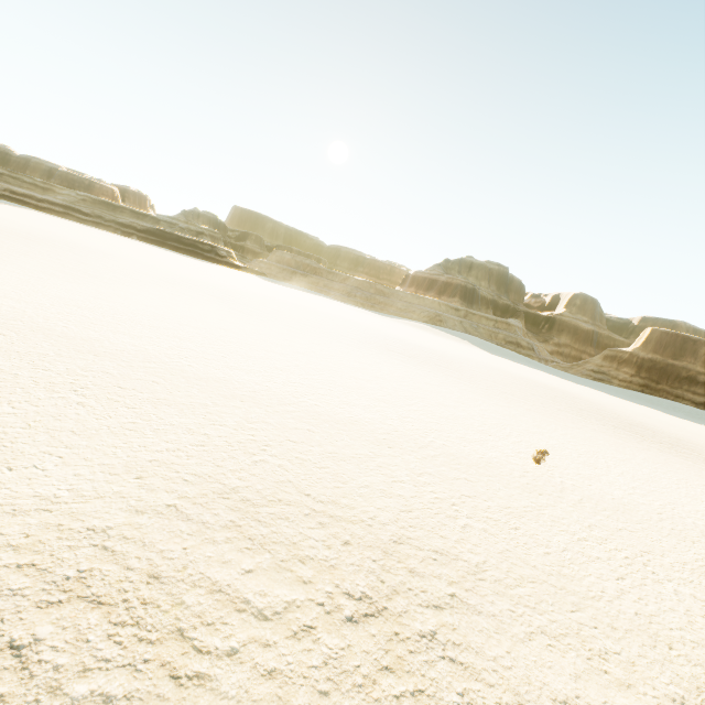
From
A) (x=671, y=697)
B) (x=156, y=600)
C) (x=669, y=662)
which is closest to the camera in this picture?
(x=156, y=600)

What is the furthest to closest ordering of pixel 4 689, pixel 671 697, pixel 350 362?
1. pixel 350 362
2. pixel 671 697
3. pixel 4 689

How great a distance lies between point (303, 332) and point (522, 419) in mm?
13402

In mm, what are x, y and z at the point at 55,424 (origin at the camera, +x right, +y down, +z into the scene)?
(-4537, 1103, 5387)

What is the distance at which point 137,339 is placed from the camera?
10703 mm

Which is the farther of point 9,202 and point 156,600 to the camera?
point 9,202

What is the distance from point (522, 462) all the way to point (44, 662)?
10.6 meters

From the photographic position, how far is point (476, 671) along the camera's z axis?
138 inches

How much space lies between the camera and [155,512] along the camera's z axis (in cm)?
427

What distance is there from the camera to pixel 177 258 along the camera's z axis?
6912 centimetres

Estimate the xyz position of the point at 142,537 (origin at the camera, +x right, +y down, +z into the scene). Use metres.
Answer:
(-2.31, 2.03, 3.88)

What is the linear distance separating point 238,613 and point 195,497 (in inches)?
70.8

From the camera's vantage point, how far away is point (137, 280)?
23016 millimetres

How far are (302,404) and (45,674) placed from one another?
23.2ft

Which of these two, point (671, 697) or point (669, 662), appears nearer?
point (671, 697)

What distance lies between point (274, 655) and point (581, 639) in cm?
379

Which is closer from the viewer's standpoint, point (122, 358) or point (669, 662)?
point (669, 662)

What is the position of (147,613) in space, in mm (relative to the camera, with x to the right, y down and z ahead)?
(-1818, 2305, 3119)

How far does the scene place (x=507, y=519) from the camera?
6.69m

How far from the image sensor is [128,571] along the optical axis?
11.3 ft

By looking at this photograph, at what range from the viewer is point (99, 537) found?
3.72 metres

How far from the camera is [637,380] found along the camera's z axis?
73375mm

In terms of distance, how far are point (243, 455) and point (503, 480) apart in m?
6.15
